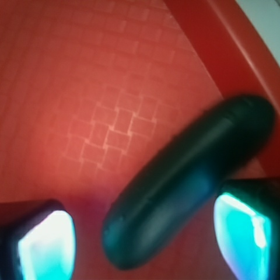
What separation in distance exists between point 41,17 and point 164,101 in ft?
0.27

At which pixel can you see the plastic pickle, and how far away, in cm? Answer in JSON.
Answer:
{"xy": [195, 175], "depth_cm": 7.9}

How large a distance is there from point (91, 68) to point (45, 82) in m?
0.03

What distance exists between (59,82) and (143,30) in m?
0.05

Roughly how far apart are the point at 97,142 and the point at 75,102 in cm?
2.3

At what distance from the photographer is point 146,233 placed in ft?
0.26

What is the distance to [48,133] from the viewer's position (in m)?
0.10

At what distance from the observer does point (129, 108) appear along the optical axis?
0.10 meters

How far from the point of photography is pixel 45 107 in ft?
0.32

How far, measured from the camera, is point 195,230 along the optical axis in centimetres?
9.0

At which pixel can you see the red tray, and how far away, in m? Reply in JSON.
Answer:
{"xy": [84, 87], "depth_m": 0.098}

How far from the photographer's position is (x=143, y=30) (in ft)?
0.32

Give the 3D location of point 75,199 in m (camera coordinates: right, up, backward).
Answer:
(-0.032, -0.029, -0.094)

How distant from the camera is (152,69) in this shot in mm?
97

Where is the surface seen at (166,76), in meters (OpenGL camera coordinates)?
(0.014, 0.032, -0.097)

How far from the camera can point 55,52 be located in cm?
10.0
